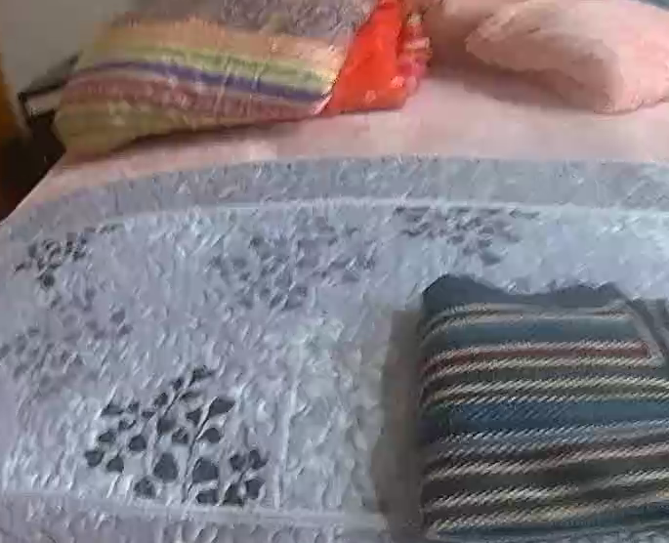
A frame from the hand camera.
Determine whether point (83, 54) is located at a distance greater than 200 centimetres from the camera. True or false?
false
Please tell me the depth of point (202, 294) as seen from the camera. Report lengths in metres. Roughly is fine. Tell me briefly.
From the viewpoint of this photo, point (202, 294) is 0.69 metres away.
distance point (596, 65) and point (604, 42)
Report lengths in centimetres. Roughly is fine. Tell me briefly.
Taking depth into account, point (596, 65) and point (604, 42) are 5 centimetres apart.
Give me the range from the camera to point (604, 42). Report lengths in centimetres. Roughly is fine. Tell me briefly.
The estimated depth of point (604, 42) from the camera is 98 centimetres.
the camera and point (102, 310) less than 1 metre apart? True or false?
true
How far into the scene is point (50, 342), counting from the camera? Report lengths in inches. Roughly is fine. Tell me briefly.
Seen from the camera, point (50, 342) lies at a depth of 26 inches.
